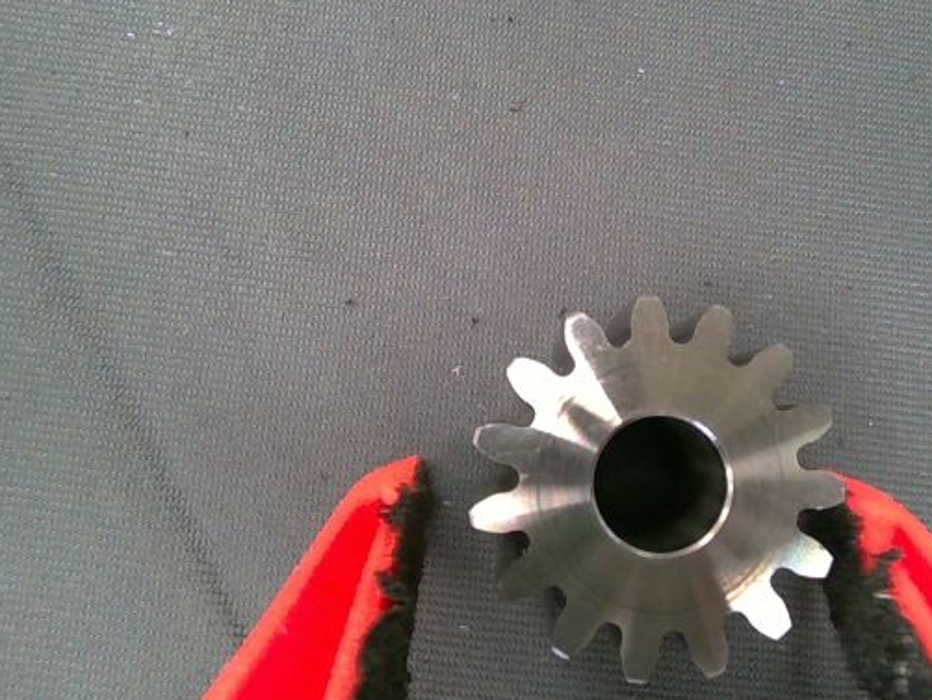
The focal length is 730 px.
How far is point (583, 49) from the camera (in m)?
0.112
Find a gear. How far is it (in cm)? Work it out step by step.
Pixel: (661, 492)
Edges: (501, 588), (779, 409)
Apparent size = sqrt((779 - 501)^2 + (588 - 409)^2) = 331 px
Actual size: about 4.1 cm
Distance from the camera = focal length * actual size / apparent size = 730 * 4.1 / 331 = 9.0 cm
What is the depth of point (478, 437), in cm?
9.2
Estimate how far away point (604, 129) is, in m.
0.111
